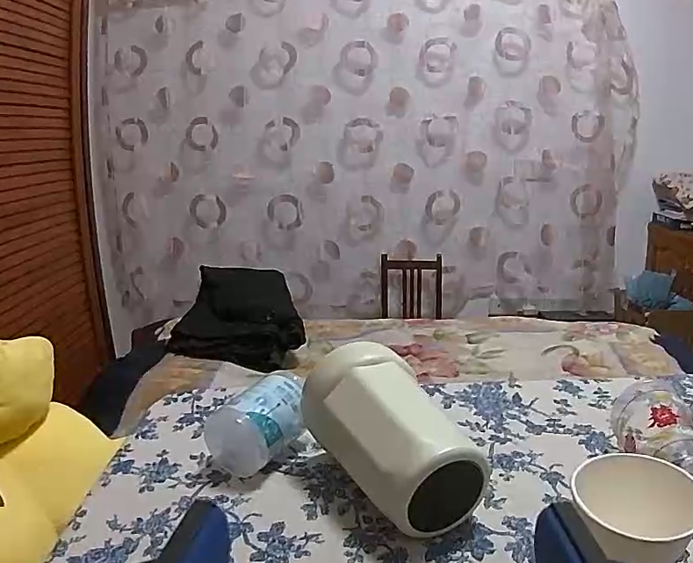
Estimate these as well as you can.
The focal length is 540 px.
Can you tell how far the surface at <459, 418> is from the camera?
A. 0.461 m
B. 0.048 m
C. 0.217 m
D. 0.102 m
A
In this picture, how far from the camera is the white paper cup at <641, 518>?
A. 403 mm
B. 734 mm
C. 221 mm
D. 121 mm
C
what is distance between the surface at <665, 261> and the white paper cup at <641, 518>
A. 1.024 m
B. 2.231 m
B
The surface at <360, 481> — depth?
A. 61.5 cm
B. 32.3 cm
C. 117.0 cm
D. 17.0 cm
B
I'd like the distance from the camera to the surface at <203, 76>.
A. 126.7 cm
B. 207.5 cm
B
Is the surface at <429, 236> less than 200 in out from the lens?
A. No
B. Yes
B
